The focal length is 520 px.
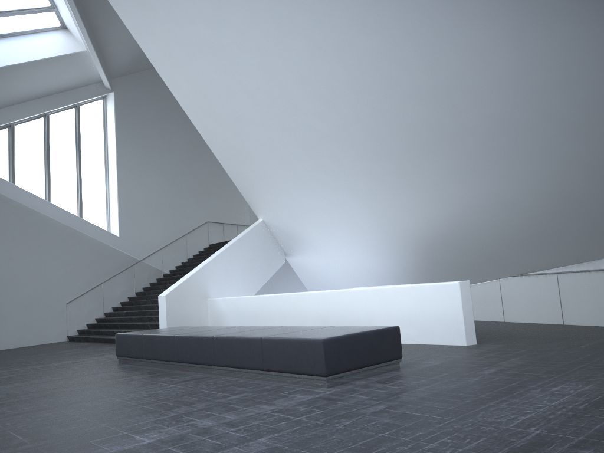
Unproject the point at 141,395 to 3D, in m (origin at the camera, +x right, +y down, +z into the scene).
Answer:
(-2.00, 2.11, 6.52)

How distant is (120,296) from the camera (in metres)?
20.0

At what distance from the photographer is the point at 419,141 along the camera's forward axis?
10465mm

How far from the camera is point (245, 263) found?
17093 millimetres

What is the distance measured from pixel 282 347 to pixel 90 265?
1454cm

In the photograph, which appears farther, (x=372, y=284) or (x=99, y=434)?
(x=372, y=284)

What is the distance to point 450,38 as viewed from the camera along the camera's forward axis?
811 cm

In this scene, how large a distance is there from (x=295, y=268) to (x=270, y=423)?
16.2 m

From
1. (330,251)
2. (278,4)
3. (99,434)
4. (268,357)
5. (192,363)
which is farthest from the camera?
(330,251)

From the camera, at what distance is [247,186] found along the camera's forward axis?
17.0m

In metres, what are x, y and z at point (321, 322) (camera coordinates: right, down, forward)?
(0.42, 2.11, 11.42)

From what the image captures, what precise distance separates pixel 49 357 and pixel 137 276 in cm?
859

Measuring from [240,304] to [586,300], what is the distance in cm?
798

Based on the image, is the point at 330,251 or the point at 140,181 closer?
the point at 330,251

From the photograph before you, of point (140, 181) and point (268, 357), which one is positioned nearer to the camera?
point (268, 357)

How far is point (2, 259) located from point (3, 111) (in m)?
4.81

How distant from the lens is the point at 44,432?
4956mm

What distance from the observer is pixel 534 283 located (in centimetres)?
1185

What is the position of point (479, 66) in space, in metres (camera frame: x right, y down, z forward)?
(2.79, -2.52, 8.22)

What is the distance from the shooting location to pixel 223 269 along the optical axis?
622 inches

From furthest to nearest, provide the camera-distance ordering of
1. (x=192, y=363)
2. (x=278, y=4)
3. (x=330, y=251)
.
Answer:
(x=330, y=251), (x=278, y=4), (x=192, y=363)

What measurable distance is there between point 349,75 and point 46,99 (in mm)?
13030

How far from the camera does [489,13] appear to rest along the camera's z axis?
742cm
